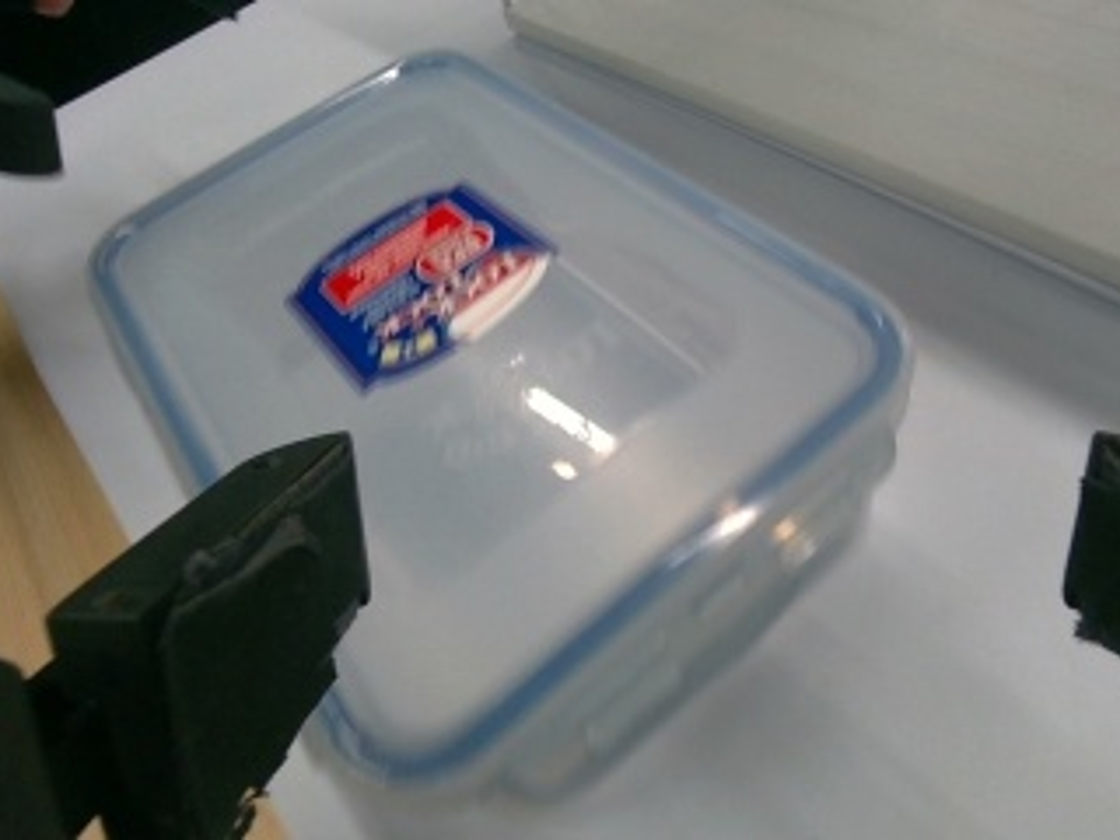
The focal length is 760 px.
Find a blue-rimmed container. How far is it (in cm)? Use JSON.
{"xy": [435, 281], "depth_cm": 16.7}
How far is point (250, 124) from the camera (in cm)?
36.9
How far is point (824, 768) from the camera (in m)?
0.163
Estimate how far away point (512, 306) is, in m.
0.161
